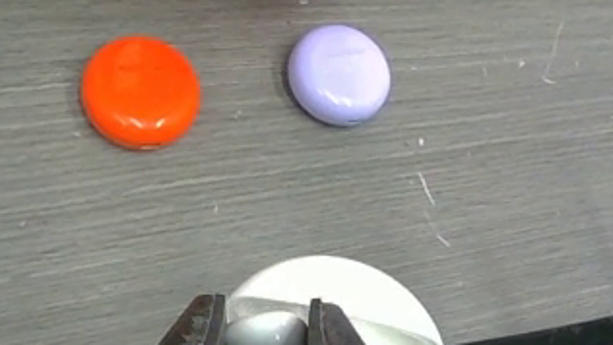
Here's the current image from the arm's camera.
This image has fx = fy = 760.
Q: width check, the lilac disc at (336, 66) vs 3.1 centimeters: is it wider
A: yes
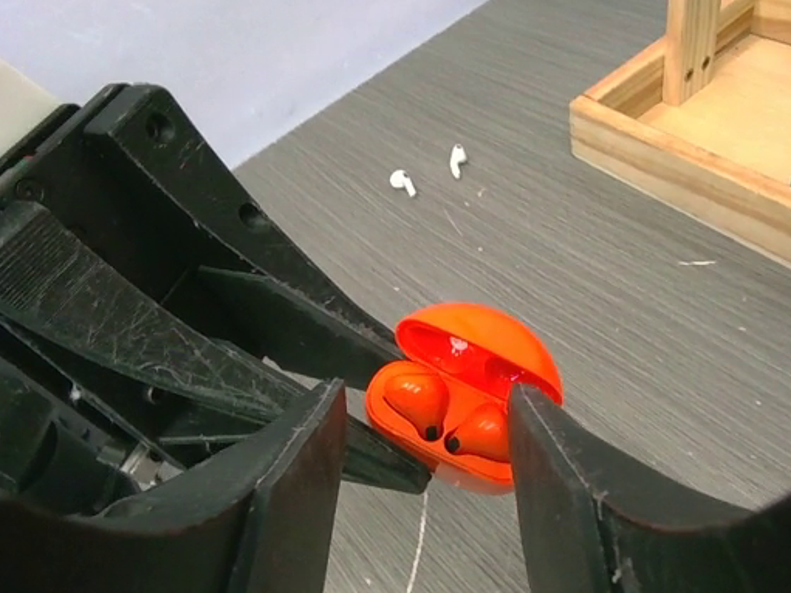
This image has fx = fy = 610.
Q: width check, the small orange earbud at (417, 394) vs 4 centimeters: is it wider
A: no
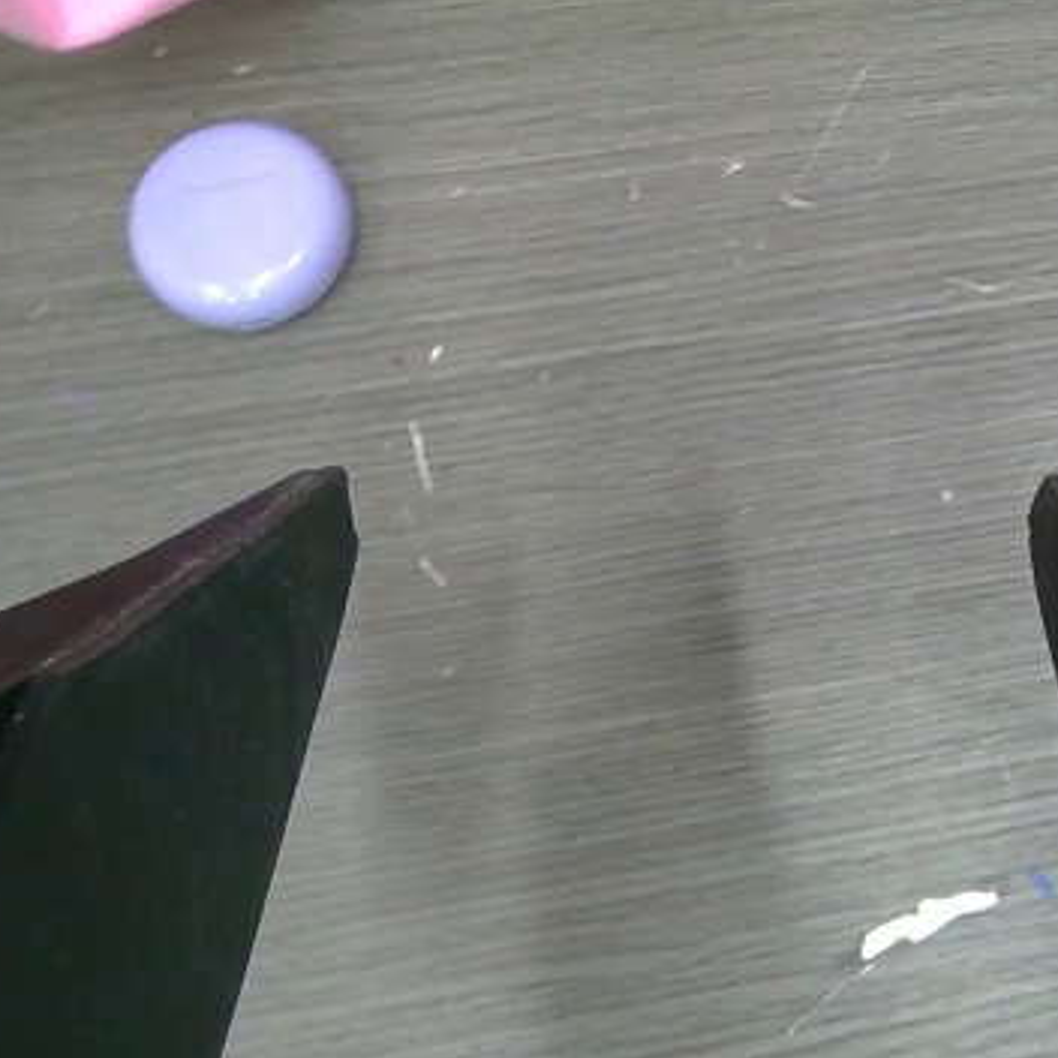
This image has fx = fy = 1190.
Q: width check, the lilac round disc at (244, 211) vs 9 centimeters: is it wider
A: no
